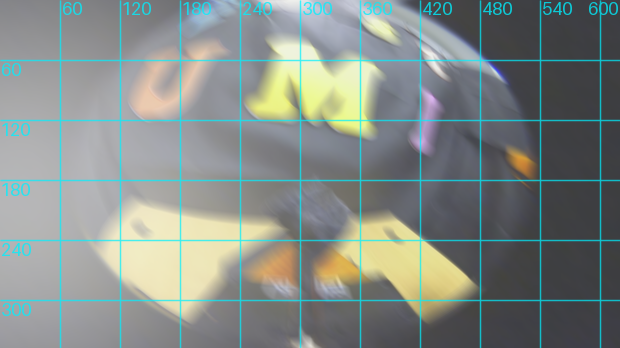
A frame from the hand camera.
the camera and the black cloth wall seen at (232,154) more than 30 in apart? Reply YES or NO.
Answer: NO
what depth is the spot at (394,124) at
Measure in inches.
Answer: 17.4 in
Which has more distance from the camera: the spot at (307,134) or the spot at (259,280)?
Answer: the spot at (307,134)
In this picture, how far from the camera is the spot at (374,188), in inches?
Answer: 21.1 in
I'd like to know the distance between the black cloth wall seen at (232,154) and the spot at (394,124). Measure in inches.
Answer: 20.0 in
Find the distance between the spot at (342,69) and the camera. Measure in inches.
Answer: 12.9 in
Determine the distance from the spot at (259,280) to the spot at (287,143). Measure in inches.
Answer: 14.1 in
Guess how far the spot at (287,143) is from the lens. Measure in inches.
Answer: 15.1 in
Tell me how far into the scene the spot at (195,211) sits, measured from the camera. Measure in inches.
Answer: 15.5 in
